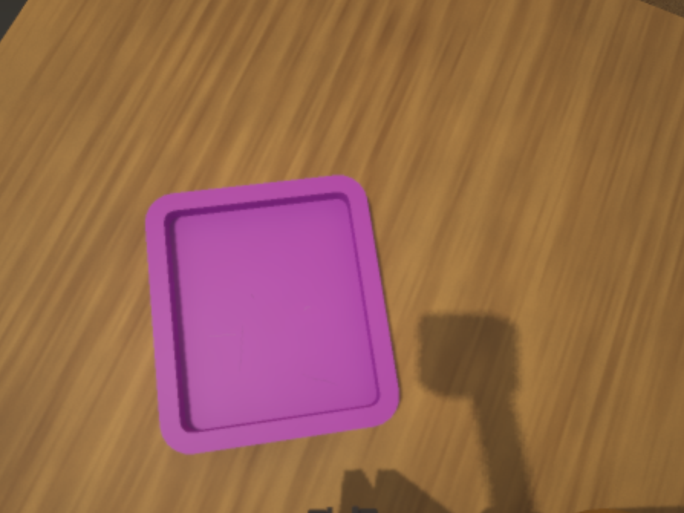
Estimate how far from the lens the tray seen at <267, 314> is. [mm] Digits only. 167
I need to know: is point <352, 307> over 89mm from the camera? yep
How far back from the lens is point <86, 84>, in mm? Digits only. 189
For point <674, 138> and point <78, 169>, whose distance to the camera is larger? point <674, 138>
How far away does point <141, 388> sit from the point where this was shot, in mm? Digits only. 157
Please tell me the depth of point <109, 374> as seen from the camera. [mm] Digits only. 158
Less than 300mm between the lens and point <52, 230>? yep
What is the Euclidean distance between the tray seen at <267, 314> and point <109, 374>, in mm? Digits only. 65
